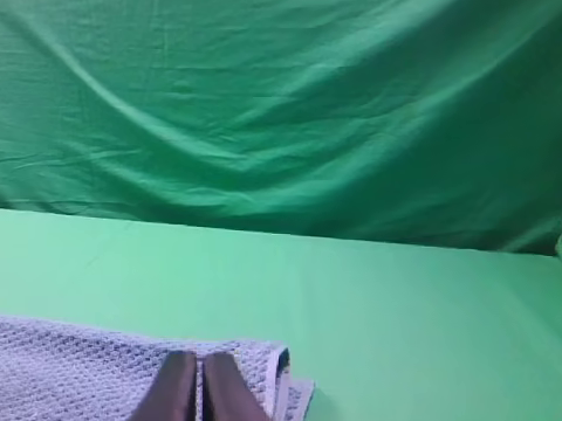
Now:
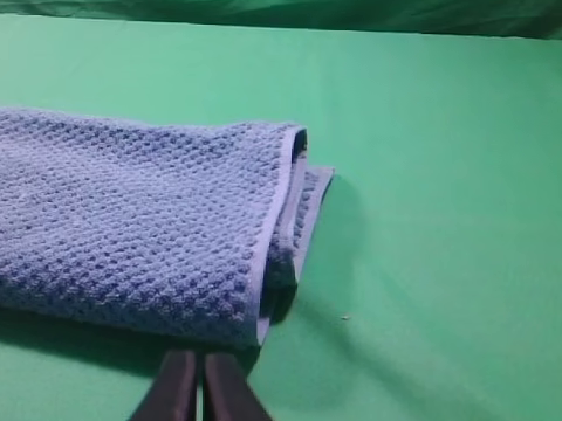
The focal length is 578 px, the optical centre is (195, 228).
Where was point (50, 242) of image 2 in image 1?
out of view
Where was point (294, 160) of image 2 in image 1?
[278, 378]
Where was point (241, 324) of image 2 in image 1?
out of view
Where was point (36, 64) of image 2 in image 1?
[48, 264]
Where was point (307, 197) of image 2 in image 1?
[291, 415]
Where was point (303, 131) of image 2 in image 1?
[286, 350]
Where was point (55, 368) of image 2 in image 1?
out of view
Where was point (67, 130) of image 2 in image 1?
[76, 343]
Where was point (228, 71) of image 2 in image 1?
[220, 276]
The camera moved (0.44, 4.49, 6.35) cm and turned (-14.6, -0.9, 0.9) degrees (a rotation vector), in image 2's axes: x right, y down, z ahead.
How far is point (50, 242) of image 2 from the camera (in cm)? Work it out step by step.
Match in image 1: out of view, so can't triangulate
Estimated depth ≈ 32.1 cm
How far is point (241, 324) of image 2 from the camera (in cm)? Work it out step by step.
Match in image 1: out of view, so can't triangulate
Estimated depth ≈ 27.4 cm
